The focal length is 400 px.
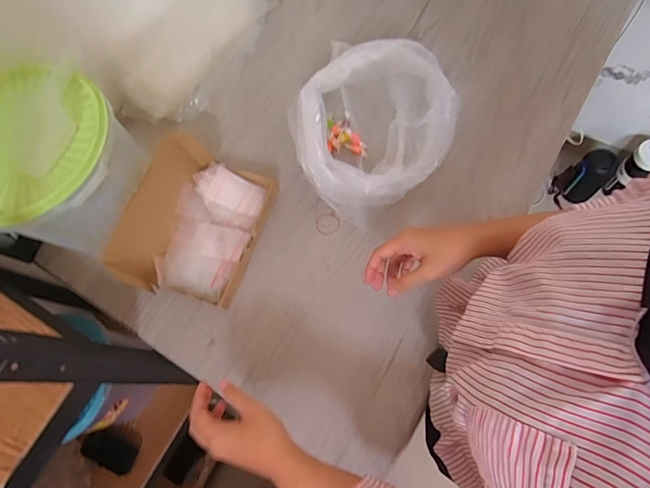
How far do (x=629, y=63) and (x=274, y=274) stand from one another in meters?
1.082

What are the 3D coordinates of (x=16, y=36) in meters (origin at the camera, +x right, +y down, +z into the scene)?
(-0.487, -0.327, 0.679)

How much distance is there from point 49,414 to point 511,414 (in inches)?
20.03

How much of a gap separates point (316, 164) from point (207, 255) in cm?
20.6

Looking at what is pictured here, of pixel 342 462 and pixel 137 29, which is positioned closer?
pixel 342 462

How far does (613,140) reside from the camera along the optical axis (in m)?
1.245

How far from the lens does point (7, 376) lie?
40.6 centimetres

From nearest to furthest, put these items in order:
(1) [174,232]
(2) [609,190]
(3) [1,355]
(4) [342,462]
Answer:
(3) [1,355], (4) [342,462], (1) [174,232], (2) [609,190]

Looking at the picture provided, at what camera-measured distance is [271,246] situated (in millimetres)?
589

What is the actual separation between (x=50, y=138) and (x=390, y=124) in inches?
17.50

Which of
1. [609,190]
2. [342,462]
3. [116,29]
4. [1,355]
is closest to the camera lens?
[1,355]

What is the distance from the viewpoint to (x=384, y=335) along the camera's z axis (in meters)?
0.543

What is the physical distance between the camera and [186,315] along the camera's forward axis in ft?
1.920

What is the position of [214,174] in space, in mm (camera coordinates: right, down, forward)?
(-168, -105, 631)

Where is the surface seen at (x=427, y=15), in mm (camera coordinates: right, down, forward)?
(183, -404, 719)

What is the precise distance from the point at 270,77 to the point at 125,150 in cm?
27.7

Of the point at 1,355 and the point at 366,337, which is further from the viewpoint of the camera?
the point at 366,337

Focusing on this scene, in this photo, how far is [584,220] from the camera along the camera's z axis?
12.26 inches

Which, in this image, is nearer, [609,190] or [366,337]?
[366,337]

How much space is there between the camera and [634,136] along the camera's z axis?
1.199 metres

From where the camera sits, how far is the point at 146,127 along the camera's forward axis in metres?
0.691

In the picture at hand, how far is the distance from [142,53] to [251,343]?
20.91 inches

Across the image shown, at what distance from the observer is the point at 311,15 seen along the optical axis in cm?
73.4
